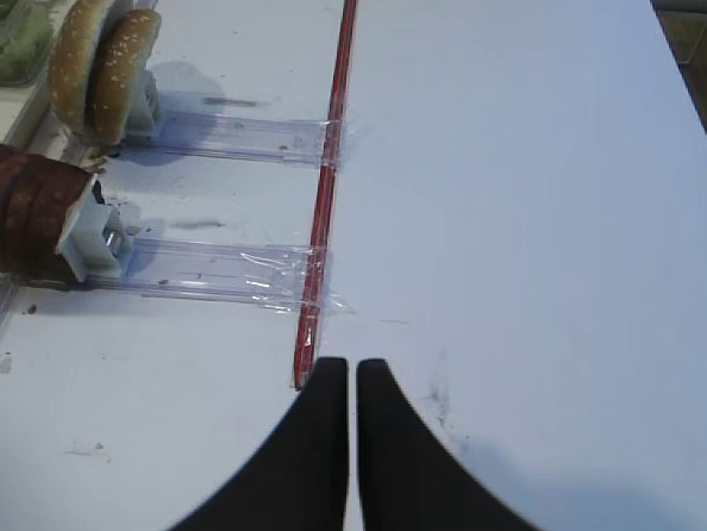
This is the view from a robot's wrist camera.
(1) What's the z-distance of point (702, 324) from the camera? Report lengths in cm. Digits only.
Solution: 33.2
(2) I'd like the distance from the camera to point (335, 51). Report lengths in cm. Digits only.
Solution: 45.3
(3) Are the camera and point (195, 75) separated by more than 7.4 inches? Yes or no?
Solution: yes
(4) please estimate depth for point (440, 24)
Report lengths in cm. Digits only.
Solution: 47.9
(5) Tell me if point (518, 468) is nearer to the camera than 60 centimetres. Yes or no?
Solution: yes
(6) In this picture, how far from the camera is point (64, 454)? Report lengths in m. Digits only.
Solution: 0.277
